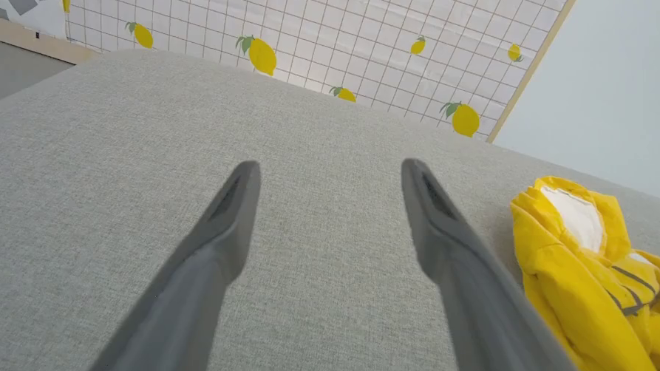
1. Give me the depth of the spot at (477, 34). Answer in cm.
86.9
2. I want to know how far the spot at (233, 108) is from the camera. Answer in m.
0.372
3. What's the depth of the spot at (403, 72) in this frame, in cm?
94.2
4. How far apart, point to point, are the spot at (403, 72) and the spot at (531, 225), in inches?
30.0
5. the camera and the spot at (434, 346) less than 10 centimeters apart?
Nope
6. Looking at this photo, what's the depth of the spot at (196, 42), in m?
0.947
